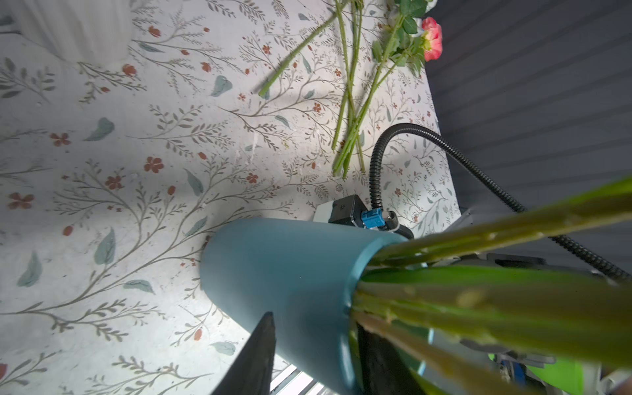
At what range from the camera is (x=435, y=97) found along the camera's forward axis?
0.647 m

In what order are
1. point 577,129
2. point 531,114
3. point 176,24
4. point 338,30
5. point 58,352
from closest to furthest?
point 58,352 < point 176,24 < point 338,30 < point 577,129 < point 531,114

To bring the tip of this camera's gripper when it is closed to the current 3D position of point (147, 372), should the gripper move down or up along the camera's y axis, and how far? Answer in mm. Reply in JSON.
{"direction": "down", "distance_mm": 105}

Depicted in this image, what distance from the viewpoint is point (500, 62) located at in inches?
20.61

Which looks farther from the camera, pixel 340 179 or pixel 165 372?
pixel 340 179

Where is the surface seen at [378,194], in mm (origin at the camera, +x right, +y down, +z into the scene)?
(56, -3, 199)

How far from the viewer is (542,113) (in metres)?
0.492

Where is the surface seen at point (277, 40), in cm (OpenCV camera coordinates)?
(-5.9, -22.3, 33.6)

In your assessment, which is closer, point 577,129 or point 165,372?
point 165,372

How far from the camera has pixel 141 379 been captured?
0.208 m

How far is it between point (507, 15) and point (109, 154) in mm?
772

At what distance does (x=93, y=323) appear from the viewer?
7.65 inches

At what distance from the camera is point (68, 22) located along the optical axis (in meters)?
0.166

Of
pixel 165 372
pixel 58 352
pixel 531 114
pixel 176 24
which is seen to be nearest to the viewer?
pixel 58 352

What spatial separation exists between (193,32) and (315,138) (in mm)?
199

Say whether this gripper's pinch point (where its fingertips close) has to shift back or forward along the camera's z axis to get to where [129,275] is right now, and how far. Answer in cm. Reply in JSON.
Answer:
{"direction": "forward", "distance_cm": 11.7}

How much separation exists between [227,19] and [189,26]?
0.054 metres

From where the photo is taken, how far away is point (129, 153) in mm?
221

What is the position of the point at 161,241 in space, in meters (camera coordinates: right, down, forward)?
(-0.159, 0.042, 0.229)

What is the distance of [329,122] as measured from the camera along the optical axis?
1.242 feet

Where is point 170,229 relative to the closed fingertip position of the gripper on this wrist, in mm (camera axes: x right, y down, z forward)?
(-153, -20, 139)

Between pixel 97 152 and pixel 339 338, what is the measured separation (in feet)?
0.858

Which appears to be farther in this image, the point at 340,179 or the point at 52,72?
the point at 340,179

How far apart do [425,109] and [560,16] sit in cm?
27.4

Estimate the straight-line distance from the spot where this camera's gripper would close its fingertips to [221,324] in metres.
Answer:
0.208

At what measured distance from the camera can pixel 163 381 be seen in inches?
8.55

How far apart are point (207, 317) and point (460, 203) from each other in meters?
0.692
